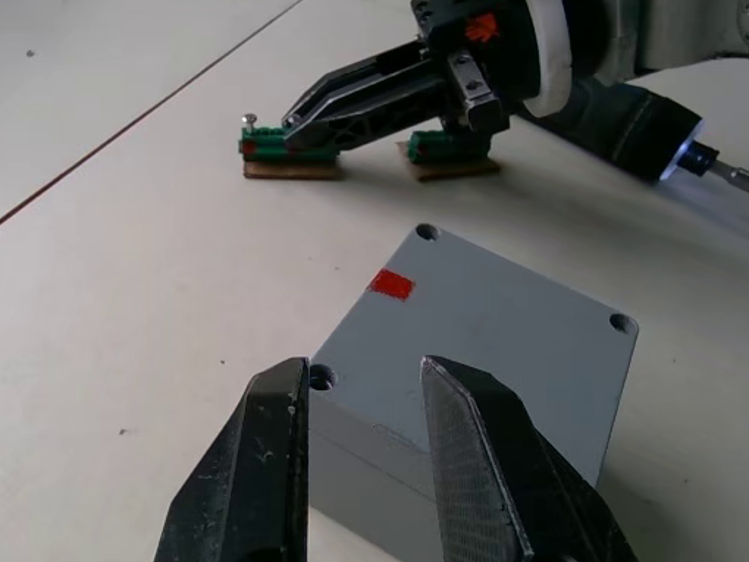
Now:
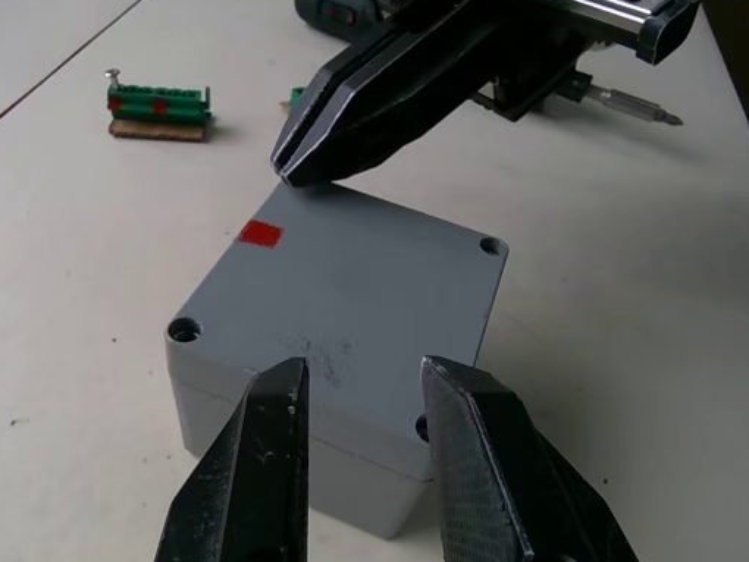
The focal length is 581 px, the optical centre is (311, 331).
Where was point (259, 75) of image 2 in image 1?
hidden
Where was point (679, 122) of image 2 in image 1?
out of view
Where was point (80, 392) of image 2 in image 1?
[184, 409]
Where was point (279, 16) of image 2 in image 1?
hidden
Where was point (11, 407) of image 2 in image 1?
[118, 414]
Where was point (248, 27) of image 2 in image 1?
hidden
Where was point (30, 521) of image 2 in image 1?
[128, 532]
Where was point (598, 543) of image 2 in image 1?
on the gripper
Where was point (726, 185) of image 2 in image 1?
out of view
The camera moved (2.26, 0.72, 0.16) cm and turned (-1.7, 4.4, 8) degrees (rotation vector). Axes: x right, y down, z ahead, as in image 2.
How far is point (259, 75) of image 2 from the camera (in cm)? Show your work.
Match in image 1: hidden, so can't triangulate
Depth by eye ≈ 32.8 cm
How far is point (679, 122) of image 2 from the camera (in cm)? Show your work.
Match in image 1: out of view, so can't triangulate
Depth by eye ≈ 31.1 cm
